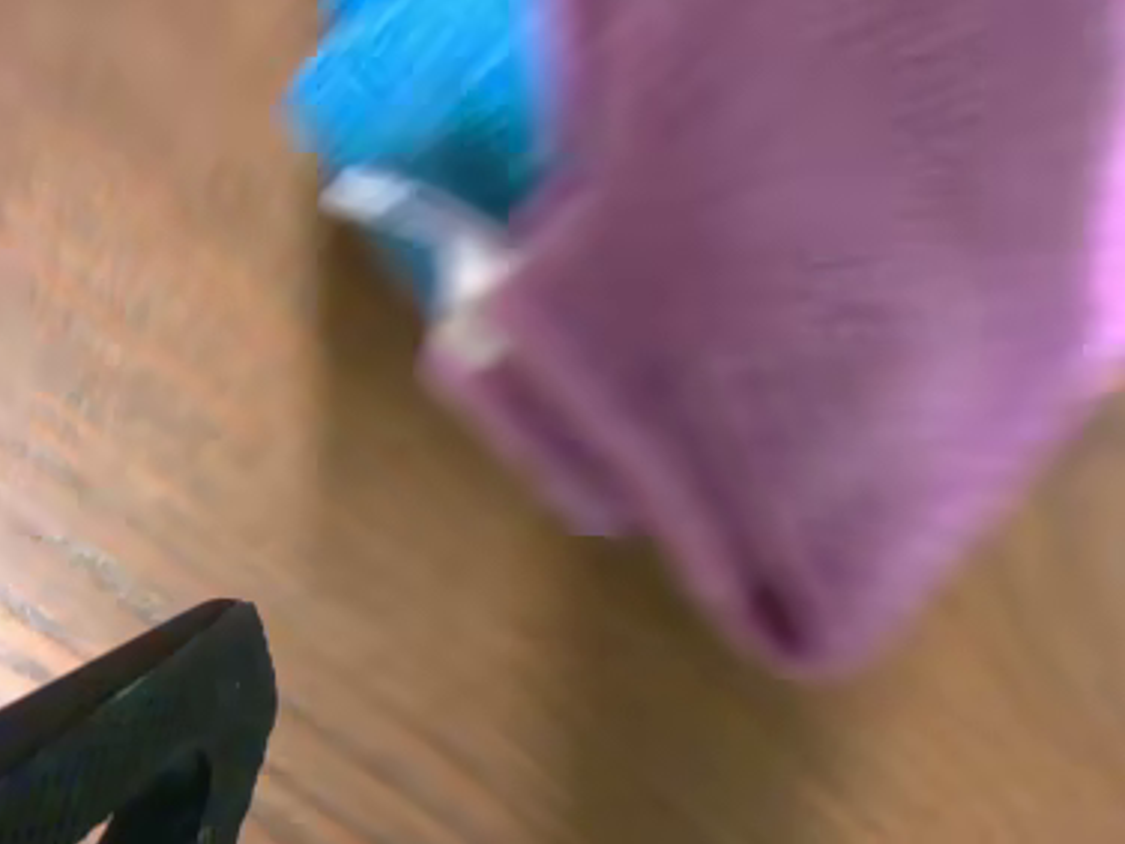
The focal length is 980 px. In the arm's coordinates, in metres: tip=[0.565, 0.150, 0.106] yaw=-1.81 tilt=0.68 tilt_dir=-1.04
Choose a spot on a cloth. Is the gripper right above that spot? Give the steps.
Cloth: pixel (881, 219)
Going straight down, the gripper lands at: (415, 474)
Offset right in the picture ≈ 0.059 m
Offset up in the picture ≈ 0.048 m
Picture right, in the arm's axes = (cos(yaw), sin(yaw)) = (cos(-1.81), sin(-1.81)) = (-0.237, -0.972)
Picture up, in the arm's axes = (-sin(yaw), cos(yaw)) = (0.972, -0.237)
Move = offset right · picture right + offset up · picture up = 0.059 · (-0.237, -0.972) + 0.048 · (0.972, -0.237) = (0.033, -0.069) m
New position = tip + move = (0.565, 0.150) + (0.033, -0.069) = (0.598, 0.081) m
Length of the move = √(0.033² + (-0.069)²) = 0.076 m
Lined up (within 0.02 m)? 0.076 ≥ 0.02, so no
